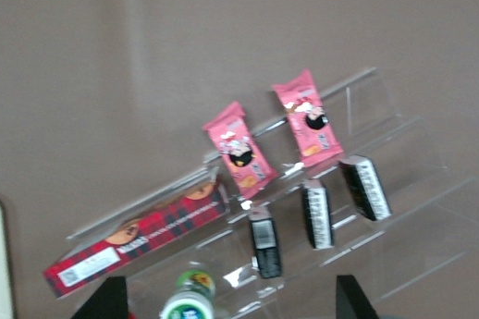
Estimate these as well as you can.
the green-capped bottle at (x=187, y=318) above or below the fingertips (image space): below
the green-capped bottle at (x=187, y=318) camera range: 15.1 inches
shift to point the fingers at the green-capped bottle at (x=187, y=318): left 2.7 inches; down 5.9 inches
